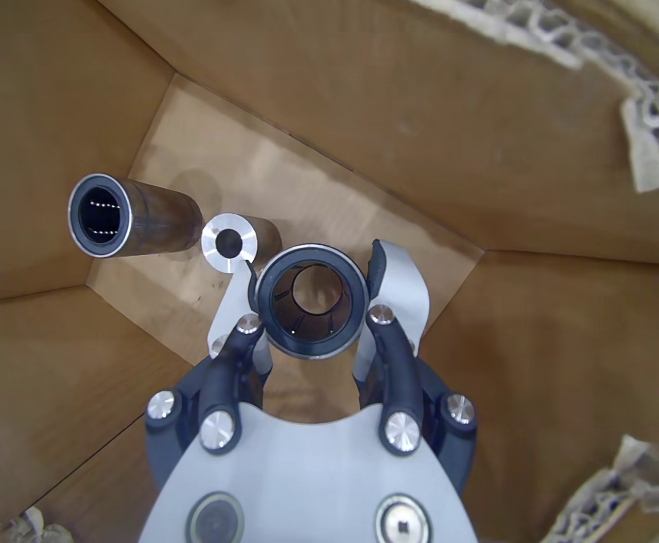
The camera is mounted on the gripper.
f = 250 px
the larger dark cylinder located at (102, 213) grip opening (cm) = 4.6
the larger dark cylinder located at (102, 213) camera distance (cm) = 15.8
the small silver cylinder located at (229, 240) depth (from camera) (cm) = 15.9
